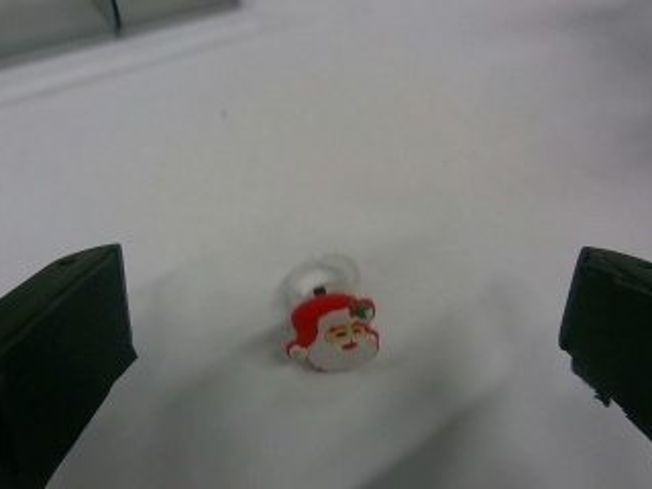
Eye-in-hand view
> Next: the spot at (416, 296) or the spot at (35, 49), which is closer to the camera? Tell me briefly.
It's the spot at (416, 296).
> How far into the scene is the spot at (595, 141), counting from the camera in inches? Tell me briefly.
The camera is 7.2 in from the spot at (595, 141).
> Let me check the distance from the spot at (416, 296) to the spot at (35, 49). In inches, please. Tell me briefly.
Approximately 6.9 in.
> camera to the spot at (145, 353) distance pls
In inches, please. Tell me briefly.
I'd estimate 4.5 in.
> Which object has the greater depth, the spot at (292, 465) or the spot at (121, 53)? Tell me briefly.
That's the spot at (121, 53).
> Please tell me the depth of the spot at (384, 74) as seen from the camera. In inches, please. Tell me briefly.
Its depth is about 7.6 in.
